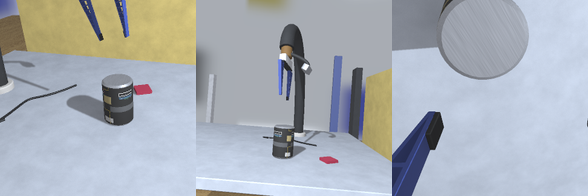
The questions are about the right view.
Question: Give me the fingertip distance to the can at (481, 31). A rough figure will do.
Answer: 102 millimetres

